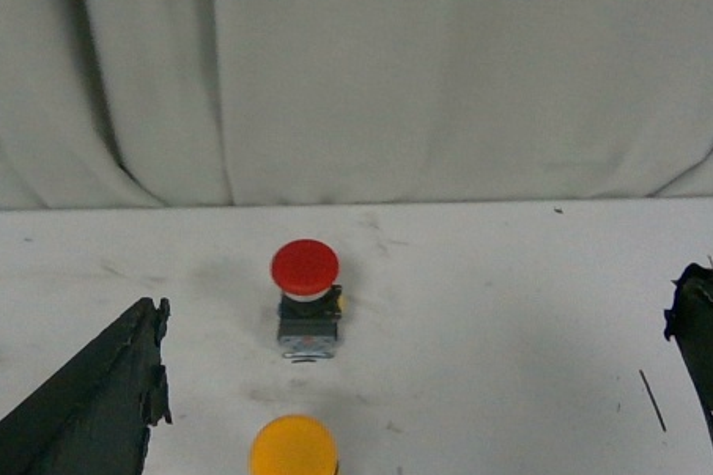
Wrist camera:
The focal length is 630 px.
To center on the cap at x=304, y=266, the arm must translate left.
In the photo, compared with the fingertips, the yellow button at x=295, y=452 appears lower.
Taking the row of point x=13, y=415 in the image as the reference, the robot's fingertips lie above it.
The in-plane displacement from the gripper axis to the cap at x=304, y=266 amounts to 3.0 centimetres left and 15.5 centimetres down.
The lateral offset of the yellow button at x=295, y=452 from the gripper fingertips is 2.9 centimetres left.
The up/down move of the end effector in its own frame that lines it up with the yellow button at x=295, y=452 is 17.4 centimetres down.
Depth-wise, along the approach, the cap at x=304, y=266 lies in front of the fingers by 19.5 centimetres.
